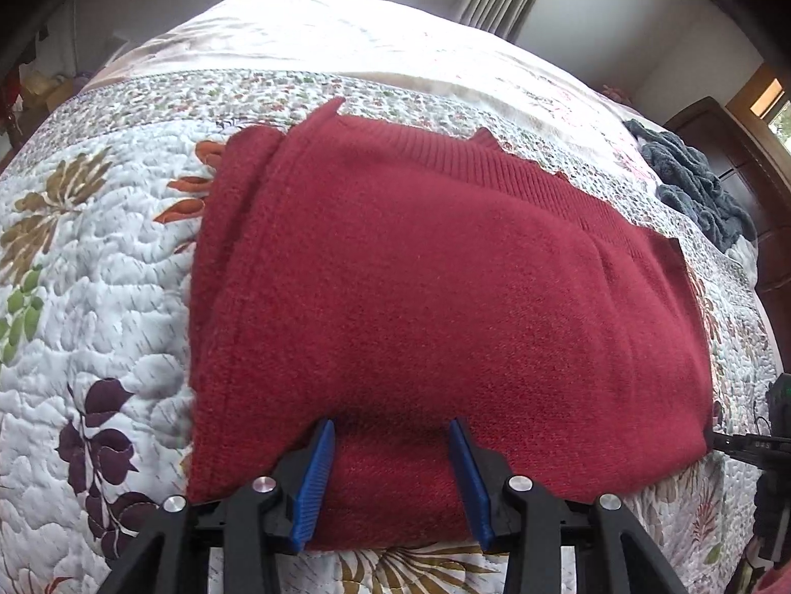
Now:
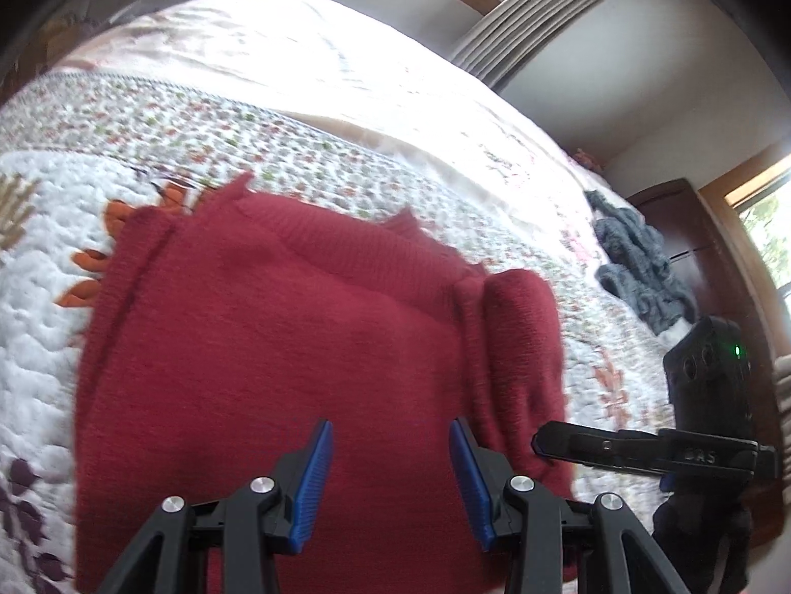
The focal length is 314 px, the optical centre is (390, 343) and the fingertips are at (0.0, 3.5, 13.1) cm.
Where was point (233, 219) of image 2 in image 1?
[339, 129]
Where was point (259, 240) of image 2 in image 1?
[370, 144]
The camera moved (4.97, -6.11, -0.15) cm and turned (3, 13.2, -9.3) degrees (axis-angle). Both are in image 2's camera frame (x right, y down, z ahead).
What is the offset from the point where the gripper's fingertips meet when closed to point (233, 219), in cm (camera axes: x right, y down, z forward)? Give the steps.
In image 1: (339, 129)
Lens distortion: too large to triangulate
Depth ≈ 17.2 cm
Right of the camera ≈ -10.2 cm
Down from the camera ≈ -8.0 cm
Offset = (right, down, depth) − fingertips = (-10.2, -8.0, 17.2) − (0.0, 3.5, 13.1) = (-10.2, -11.5, 4.1) cm
Between the fingers? no
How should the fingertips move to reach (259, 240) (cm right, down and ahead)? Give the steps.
In image 1: (370, 144)
Lens distortion: too large to triangulate
Depth ≈ 18.3 cm
Right of the camera ≈ -8.5 cm
Down from the camera ≈ -6.7 cm
Offset = (right, down, depth) − fingertips = (-8.5, -6.7, 18.3) − (0.0, 3.5, 13.1) = (-8.5, -10.2, 5.2) cm
Between the fingers? no
